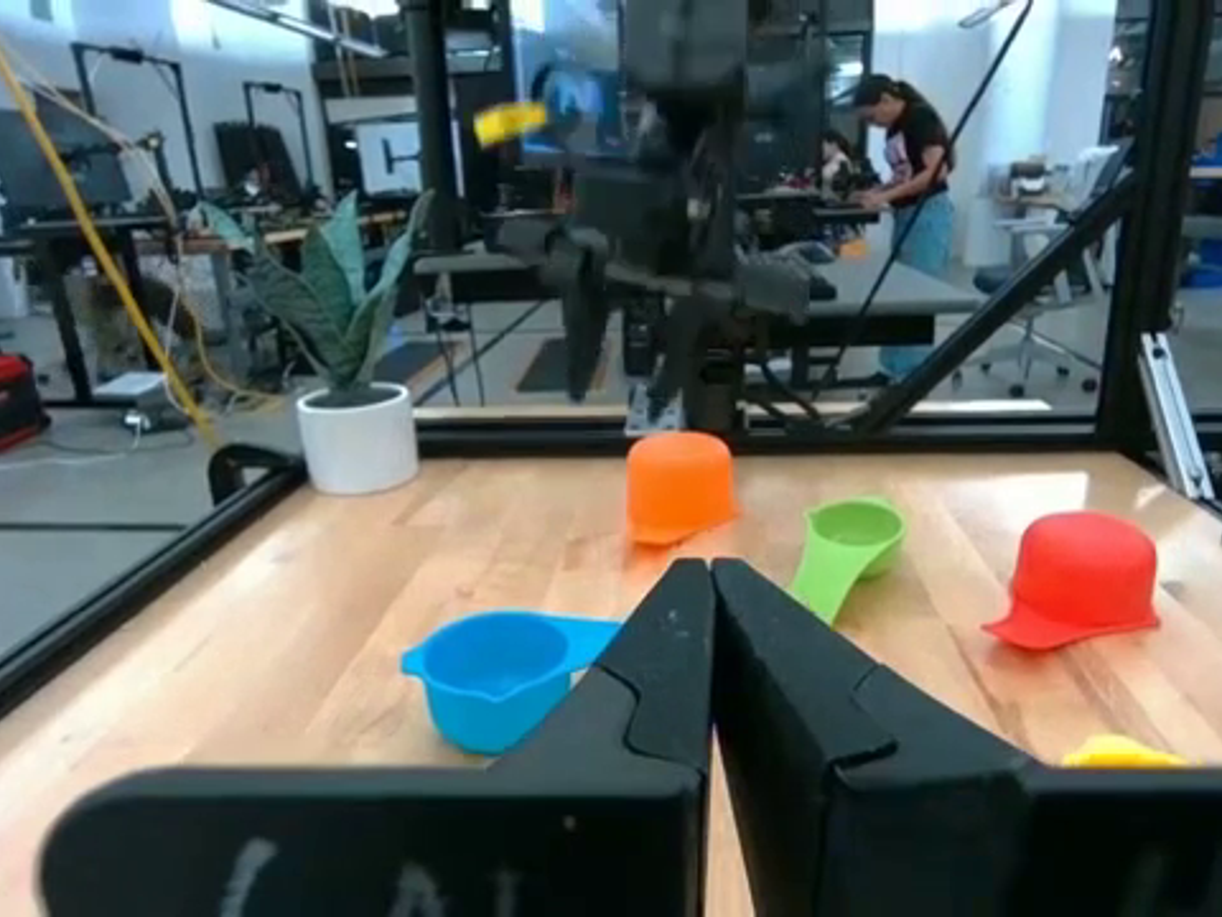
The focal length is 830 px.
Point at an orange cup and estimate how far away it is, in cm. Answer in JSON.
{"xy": [681, 462], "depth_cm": 58.4}
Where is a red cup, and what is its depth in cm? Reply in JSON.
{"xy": [1088, 561], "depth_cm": 45.5}
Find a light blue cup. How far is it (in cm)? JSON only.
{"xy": [500, 661], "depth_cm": 41.3}
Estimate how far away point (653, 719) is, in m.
0.065
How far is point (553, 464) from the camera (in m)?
0.766
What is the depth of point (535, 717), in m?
0.363
